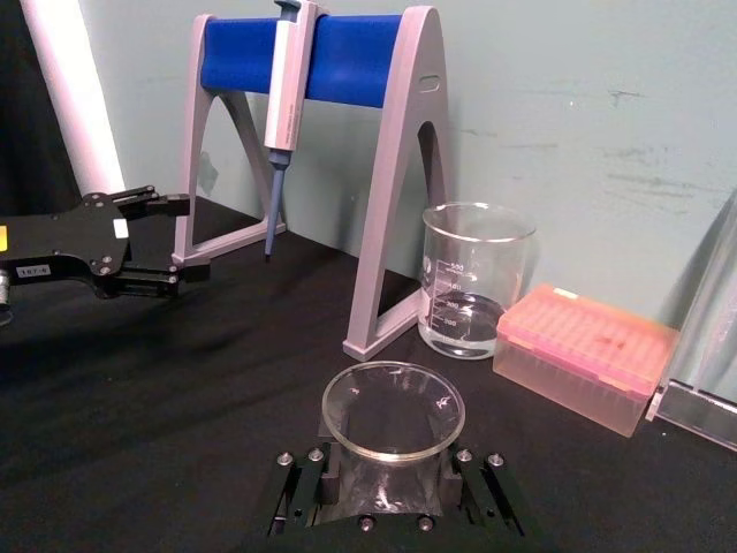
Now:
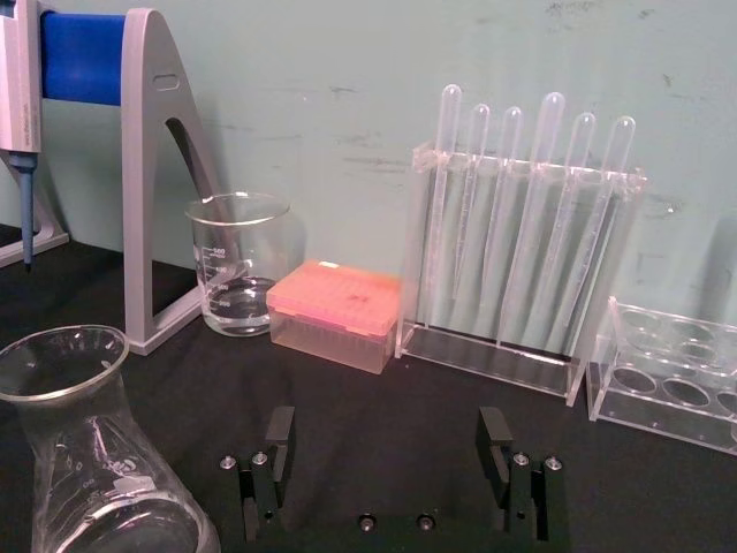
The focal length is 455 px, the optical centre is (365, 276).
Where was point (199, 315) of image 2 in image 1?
[414, 325]
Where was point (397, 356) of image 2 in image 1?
[649, 418]
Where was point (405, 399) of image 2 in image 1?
[670, 479]
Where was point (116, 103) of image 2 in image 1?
[376, 105]
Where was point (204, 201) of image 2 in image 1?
[437, 208]
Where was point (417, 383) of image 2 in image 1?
[682, 460]
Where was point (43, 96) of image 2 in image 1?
[305, 96]
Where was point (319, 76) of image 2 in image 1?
[597, 78]
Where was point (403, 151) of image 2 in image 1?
[697, 171]
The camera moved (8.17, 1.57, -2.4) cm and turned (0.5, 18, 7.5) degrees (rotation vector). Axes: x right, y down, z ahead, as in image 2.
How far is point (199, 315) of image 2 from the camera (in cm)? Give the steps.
In image 1: (414, 325)
Lens distortion: small
With the camera's turn undone = (414, 325) rotated by (-0.5, -18, -7.5) degrees = (276, 332)
Shift in x = 276 − 199 = 77 px
Pixels from centre = 276 − 365 = -89 px
Depth = (focal length × move right − pixels from centre × move ahead) ÷ shift = (455 × 8.17 − (-89) × (-2.4)) ÷ 77 = (3717.35 − 213.6) ÷ 77 = 3503.75 ÷ 77 = 45.5 cm
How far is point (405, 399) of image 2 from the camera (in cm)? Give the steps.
In image 1: (670, 479)
Lens distortion: small
With the camera's turn undone = (670, 479) rotated by (-0.5, -18, -7.5) degrees = (514, 427)
Shift in x = 514 − 405 = 109 px
Pixels from centre = 514 − 365 = 149 px
Depth = (focal length × move right − pixels from centre × move ahead) ÷ shift = (455 × 8.17 − 149 × (-2.4)) ÷ 109 = (3717.35 − (-357.6)) ÷ 109 = 4074.95 ÷ 109 = 37.4 cm
